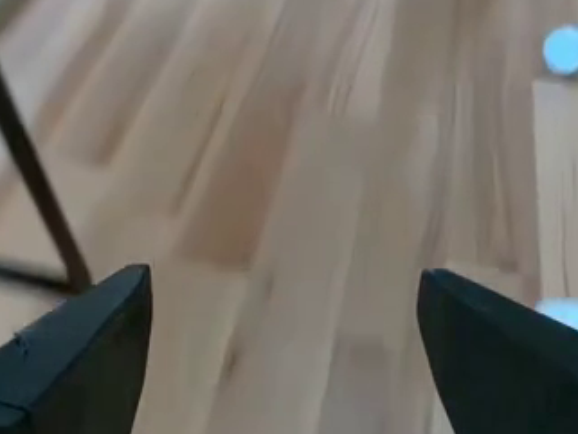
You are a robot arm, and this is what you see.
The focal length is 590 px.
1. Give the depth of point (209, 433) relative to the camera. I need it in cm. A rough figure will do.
23 cm from the camera.
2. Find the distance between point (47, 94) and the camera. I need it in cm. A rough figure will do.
Depth: 34 cm.
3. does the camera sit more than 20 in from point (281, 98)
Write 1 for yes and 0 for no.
0
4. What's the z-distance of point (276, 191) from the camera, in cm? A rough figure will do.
30 cm from the camera.
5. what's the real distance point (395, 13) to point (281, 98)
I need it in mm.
Somewhere around 114 mm.
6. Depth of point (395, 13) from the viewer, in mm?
Point (395, 13) sits about 394 mm away.
